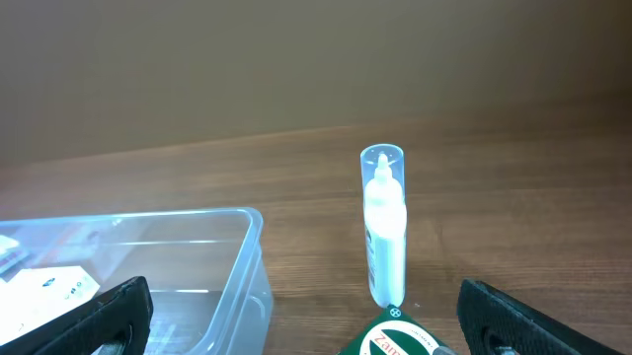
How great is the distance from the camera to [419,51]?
523 millimetres

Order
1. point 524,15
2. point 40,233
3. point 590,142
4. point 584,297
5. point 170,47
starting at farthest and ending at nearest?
1. point 170,47
2. point 524,15
3. point 590,142
4. point 40,233
5. point 584,297

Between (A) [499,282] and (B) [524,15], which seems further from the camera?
(B) [524,15]

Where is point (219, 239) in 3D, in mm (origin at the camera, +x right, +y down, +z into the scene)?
(-83, 56, 284)

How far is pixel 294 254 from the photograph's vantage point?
34.6 cm

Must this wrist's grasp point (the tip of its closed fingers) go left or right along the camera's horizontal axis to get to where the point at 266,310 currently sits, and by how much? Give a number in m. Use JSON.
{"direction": "left", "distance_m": 0.041}

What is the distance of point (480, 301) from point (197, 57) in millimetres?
585

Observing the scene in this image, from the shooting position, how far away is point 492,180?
0.394 m

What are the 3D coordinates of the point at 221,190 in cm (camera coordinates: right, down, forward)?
(-13.7, 2.2, 48.2)

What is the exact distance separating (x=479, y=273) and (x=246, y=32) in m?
0.483

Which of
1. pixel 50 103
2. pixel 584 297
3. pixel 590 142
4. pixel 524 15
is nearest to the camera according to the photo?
pixel 584 297

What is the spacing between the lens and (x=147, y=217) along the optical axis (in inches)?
10.95

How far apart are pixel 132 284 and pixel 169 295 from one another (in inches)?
10.91

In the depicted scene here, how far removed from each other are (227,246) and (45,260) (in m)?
0.210

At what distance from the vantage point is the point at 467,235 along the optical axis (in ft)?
1.076

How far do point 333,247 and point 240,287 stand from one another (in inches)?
6.45

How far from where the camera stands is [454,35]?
50.6cm

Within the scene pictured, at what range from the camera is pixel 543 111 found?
51.3 cm

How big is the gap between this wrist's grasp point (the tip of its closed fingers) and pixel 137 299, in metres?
0.048

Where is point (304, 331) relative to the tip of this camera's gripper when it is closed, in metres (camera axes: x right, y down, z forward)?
(-0.007, 0.096, 0.174)

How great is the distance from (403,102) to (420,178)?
0.665ft

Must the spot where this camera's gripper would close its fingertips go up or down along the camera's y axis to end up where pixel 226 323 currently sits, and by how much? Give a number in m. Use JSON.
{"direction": "down", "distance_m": 0.046}

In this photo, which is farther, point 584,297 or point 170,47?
point 170,47

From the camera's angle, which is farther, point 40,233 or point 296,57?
point 296,57

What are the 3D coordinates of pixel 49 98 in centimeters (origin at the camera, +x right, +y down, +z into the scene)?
(-51.7, -15.4, 62.2)

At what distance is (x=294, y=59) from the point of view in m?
0.546

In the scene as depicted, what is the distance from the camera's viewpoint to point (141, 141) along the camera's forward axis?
661 mm
